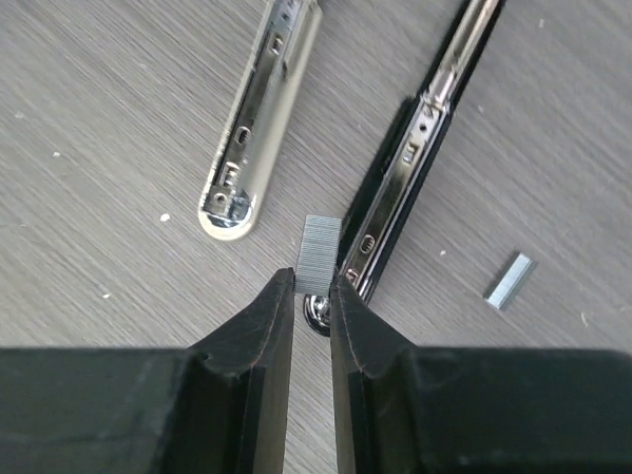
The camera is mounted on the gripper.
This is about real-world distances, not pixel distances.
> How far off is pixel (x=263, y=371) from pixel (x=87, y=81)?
26.5 cm
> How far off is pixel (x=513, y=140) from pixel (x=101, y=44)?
26.3 cm
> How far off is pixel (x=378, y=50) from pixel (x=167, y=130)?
14.0 cm
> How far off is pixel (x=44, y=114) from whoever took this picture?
26.0 cm
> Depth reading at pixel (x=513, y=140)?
24.9 cm
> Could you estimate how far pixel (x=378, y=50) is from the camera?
25.1 cm
